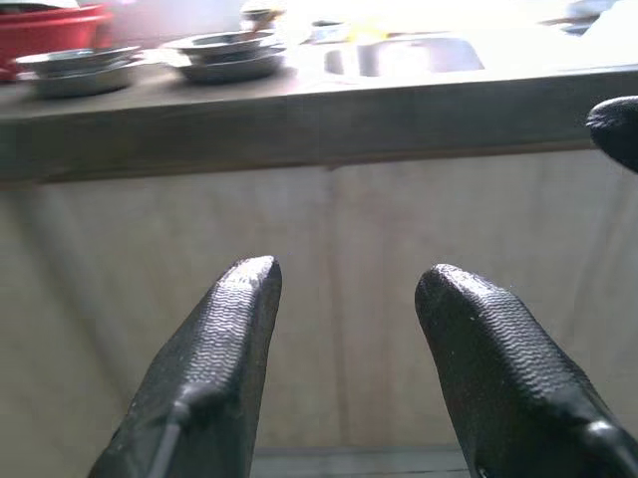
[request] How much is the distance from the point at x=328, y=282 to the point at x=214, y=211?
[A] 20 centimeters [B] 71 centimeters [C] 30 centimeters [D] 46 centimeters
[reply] A
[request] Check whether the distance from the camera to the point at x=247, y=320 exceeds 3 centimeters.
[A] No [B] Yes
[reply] B
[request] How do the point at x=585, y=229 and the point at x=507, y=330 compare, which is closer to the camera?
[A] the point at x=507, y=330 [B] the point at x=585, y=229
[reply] A
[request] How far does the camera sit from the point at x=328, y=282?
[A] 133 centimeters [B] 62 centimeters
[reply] B
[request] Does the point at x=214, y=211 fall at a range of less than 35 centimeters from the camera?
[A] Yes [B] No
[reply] B
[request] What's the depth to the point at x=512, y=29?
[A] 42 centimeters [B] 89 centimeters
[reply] B
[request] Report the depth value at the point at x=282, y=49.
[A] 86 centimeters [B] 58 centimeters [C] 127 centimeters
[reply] B
